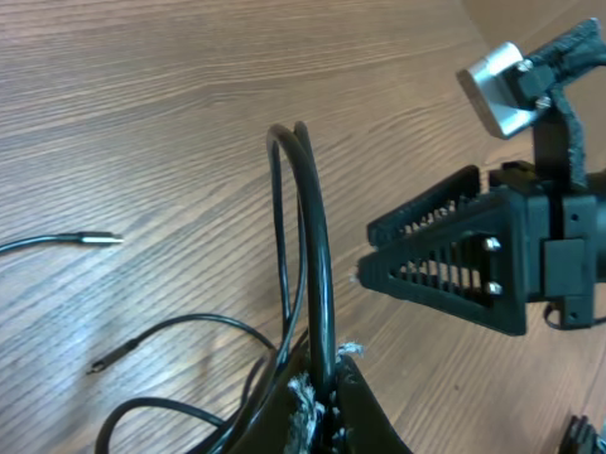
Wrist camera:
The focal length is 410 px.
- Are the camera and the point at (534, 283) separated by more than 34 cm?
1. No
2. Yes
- 1
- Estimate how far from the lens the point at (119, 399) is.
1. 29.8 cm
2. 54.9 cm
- 1
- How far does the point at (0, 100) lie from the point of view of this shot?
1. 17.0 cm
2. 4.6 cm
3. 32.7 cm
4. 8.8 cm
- 3
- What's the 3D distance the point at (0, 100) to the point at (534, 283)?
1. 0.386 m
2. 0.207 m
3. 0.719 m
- 1
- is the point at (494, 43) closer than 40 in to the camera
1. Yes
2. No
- 1
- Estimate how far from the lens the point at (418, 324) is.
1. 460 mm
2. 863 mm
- 1
